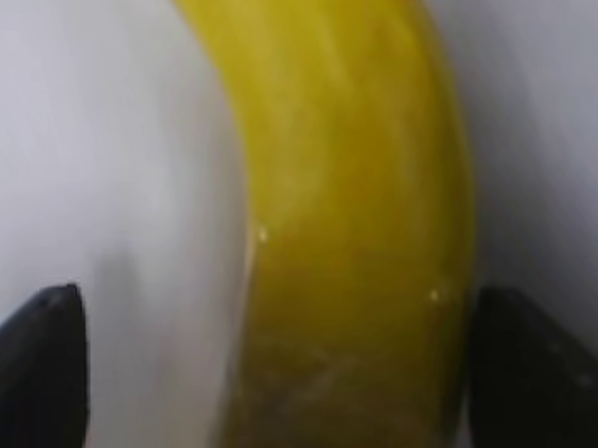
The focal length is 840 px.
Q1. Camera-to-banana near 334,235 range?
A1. 4.2 in

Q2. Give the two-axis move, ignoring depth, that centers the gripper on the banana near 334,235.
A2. 0.3 in right, then 0.9 in up

